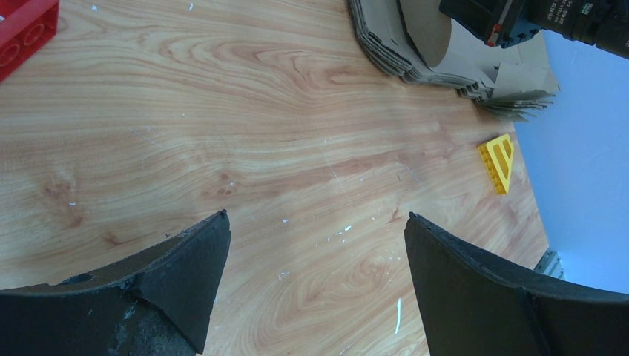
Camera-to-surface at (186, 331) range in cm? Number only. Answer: 10.0
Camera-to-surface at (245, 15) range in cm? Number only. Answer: 26.6
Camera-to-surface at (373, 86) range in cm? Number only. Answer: 37.0
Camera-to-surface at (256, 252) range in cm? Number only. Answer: 23.0
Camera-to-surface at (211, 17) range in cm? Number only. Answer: 24.5
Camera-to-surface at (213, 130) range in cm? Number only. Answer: 22.7
